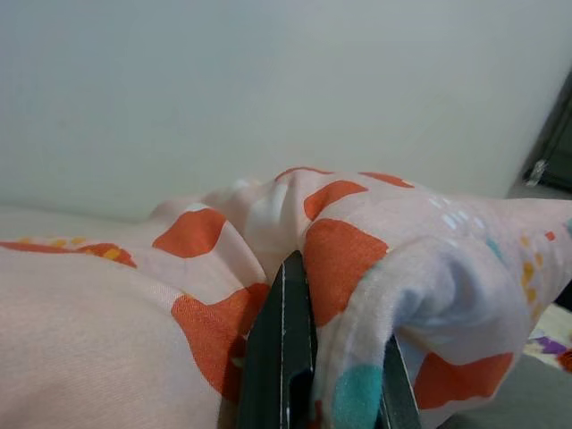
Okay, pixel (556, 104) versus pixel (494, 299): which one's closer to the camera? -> Pixel (494, 299).
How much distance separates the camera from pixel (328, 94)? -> Approx. 813 mm.
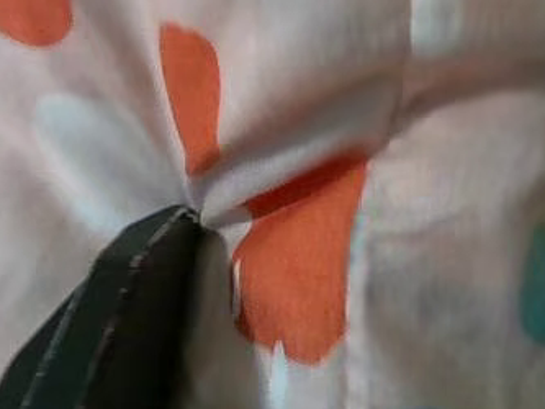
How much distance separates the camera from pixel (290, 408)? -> Approx. 86 mm.
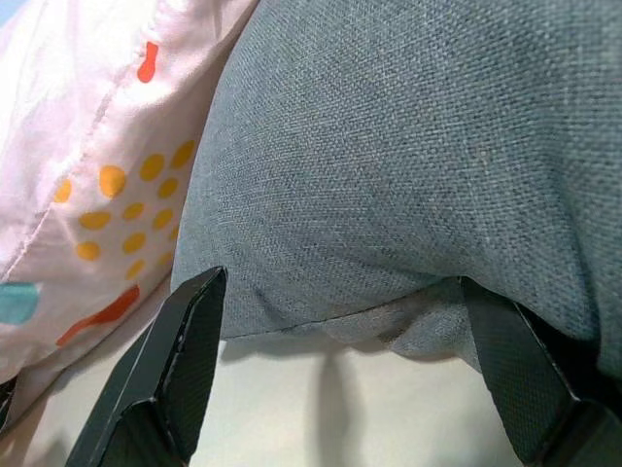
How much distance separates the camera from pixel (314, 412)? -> Approx. 162 mm.
